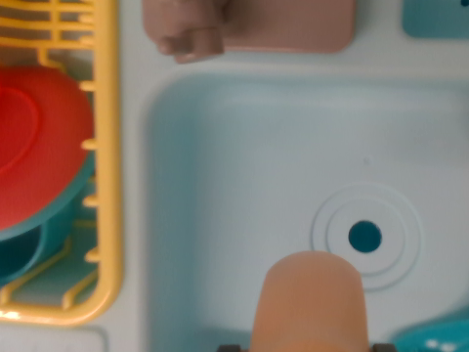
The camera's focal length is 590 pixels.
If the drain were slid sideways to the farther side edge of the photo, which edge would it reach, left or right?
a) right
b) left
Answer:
b)
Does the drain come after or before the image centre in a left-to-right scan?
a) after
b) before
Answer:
a)
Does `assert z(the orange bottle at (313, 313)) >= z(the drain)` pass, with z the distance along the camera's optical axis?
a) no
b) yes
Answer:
a)
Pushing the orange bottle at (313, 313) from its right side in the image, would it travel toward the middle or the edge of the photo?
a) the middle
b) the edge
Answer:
a)
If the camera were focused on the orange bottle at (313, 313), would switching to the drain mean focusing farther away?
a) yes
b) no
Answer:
a)
